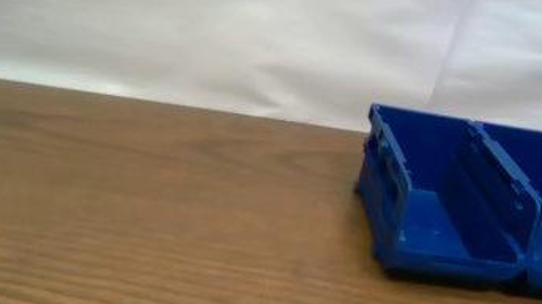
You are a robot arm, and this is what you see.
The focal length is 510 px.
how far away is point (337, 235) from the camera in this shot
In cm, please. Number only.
43.2
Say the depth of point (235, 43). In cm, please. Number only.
58.2
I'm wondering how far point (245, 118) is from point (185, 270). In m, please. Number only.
0.283
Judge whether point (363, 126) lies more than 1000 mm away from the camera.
No.
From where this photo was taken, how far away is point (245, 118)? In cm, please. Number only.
61.4
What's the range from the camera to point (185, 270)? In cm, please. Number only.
36.2
